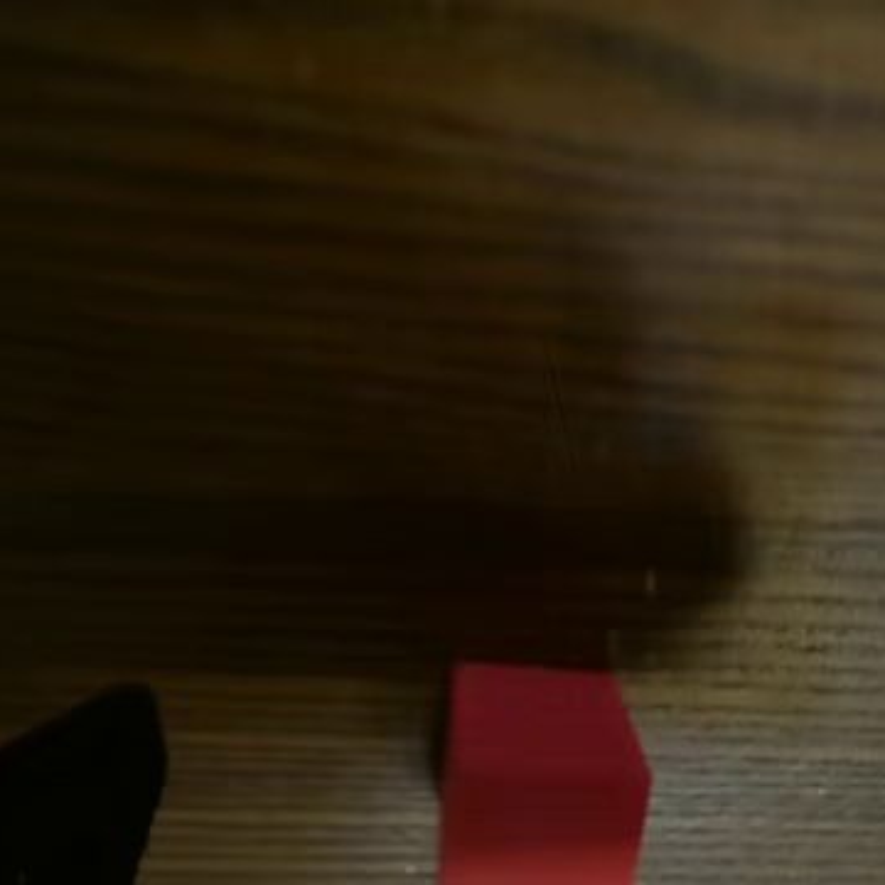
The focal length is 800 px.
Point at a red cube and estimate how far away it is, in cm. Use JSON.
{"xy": [546, 763], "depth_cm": 10.6}
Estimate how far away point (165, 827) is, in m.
0.129
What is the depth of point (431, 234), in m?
0.117
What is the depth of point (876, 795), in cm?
13.7
